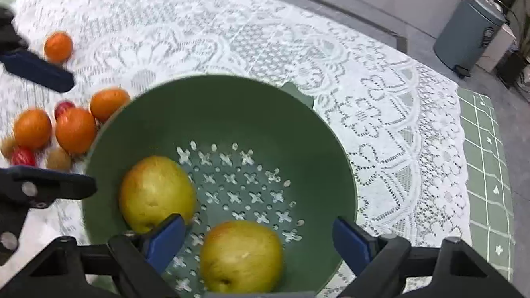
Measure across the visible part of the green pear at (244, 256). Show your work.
Actual size ≈ 5.9 cm
Opposite edges: (199, 256), (283, 256)
Apparent size = 283 − 199 = 84 px
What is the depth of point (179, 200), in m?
0.214
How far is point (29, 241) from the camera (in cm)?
21.4
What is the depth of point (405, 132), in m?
0.364
